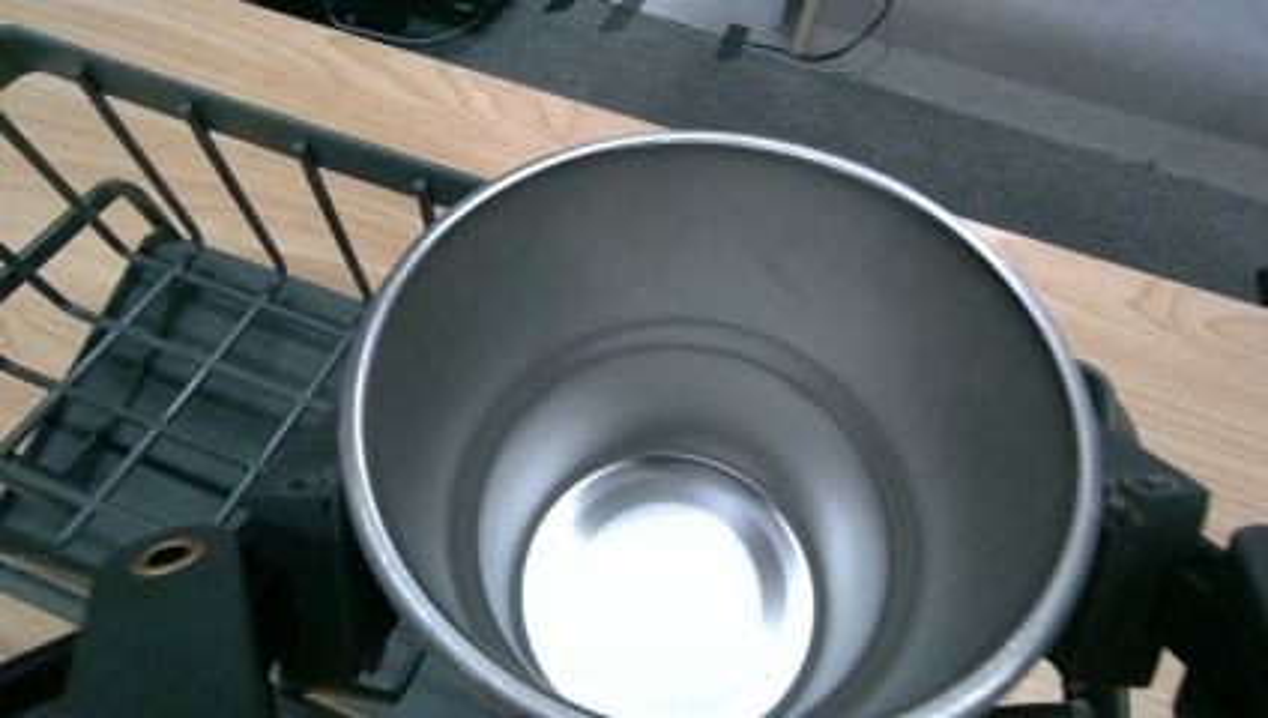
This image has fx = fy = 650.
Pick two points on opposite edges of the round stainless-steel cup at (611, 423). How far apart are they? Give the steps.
True size ≈ 6.9 cm
Opposite edges: (342, 423), (1090, 423)
Size in pixels = 1090 - 342 = 748 px
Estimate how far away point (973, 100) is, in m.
1.361
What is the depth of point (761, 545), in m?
0.113
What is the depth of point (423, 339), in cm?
7.3
